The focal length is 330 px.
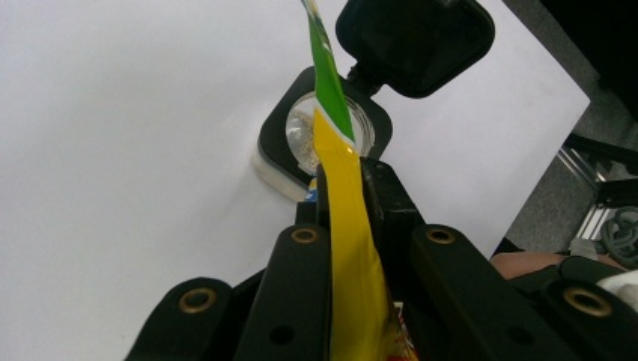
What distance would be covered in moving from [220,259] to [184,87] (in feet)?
0.467

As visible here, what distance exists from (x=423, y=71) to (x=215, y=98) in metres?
0.168

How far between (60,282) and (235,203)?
0.131 meters

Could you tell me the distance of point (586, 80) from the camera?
1.264 meters

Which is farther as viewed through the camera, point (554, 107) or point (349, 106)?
point (554, 107)

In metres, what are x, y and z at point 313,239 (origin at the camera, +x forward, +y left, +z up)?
(0.075, 0.001, -0.014)

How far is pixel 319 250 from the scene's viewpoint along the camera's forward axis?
0.071 metres

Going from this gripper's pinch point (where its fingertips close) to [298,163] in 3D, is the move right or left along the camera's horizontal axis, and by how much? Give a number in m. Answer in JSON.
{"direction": "left", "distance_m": 0.022}

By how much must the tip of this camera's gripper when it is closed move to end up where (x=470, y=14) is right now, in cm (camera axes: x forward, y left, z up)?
(4.2, -6.2, 8.1)

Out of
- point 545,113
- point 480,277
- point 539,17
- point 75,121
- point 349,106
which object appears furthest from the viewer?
point 539,17

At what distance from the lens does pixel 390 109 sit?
12.40 inches

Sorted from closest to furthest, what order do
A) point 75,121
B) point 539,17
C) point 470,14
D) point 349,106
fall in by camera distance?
point 470,14 → point 349,106 → point 75,121 → point 539,17

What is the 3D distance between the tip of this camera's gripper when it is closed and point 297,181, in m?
0.098

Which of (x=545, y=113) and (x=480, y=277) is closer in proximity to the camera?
(x=480, y=277)

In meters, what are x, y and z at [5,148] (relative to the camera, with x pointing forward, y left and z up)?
(0.228, 0.221, 0.023)

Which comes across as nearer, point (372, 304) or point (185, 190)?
point (372, 304)

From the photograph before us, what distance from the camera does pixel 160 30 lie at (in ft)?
0.873

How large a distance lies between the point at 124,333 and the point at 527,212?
133.2 cm

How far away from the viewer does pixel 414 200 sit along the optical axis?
312 millimetres

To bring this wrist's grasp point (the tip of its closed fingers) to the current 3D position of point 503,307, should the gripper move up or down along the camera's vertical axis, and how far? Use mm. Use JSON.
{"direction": "down", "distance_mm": 19}

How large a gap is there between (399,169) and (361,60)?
0.132m

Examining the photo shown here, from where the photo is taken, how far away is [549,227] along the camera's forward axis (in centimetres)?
122.8

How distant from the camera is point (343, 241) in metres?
0.082

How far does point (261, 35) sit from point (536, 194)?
129.0 centimetres

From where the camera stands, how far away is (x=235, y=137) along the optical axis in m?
0.273

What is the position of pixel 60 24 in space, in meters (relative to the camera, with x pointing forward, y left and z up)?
(0.247, 0.197, 0.119)

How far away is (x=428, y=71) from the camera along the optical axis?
0.189m
